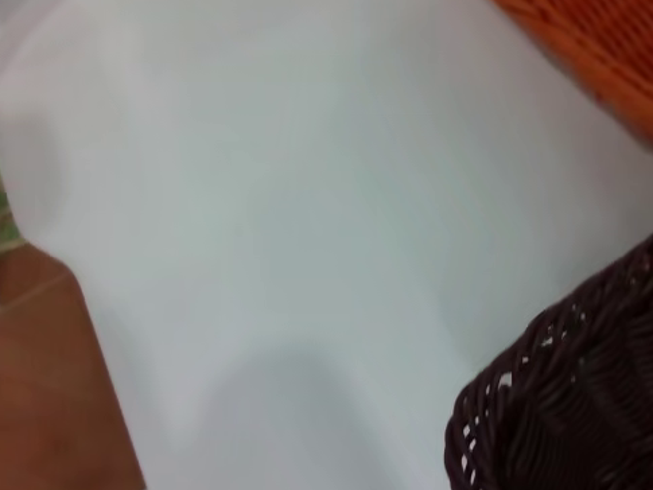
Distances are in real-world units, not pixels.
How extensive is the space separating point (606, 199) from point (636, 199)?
0.013m

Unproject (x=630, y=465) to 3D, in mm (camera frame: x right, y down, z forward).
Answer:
(120, 87, 320)

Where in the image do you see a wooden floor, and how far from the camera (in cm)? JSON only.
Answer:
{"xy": [14, 382], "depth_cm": 135.4}

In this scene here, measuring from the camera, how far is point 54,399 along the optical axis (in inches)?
51.75

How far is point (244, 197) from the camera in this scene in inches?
17.82

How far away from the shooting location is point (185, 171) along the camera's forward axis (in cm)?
47.3

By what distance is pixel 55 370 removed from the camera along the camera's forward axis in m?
1.336

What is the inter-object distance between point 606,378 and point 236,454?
0.601 ft

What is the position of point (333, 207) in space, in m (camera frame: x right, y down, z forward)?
(0.004, -0.020, 0.434)

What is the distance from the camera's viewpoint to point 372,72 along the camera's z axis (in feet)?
1.522

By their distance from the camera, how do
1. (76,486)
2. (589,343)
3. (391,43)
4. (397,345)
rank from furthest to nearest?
(76,486), (391,43), (397,345), (589,343)

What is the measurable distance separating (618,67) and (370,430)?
7.55 inches

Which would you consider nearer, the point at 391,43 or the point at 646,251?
the point at 646,251

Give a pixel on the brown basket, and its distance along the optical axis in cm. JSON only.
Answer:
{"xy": [648, 424], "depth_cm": 31.3}

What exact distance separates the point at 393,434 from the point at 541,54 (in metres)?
0.216

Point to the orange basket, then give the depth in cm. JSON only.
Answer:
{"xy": [648, 6], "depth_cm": 41.8}

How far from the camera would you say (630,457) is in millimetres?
320

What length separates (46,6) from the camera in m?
0.566

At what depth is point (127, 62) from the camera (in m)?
0.522

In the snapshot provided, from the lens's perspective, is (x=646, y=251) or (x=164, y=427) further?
(x=164, y=427)
